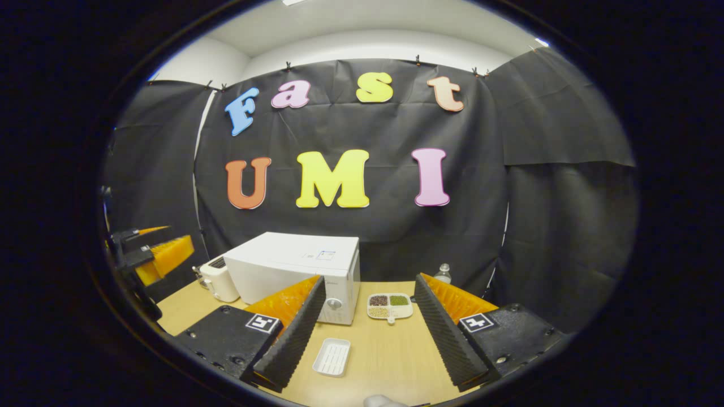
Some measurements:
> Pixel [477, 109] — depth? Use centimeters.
71.2
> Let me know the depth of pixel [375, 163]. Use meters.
0.814
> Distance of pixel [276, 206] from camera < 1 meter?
yes
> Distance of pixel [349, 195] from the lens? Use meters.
0.835
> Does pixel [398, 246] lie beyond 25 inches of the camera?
yes
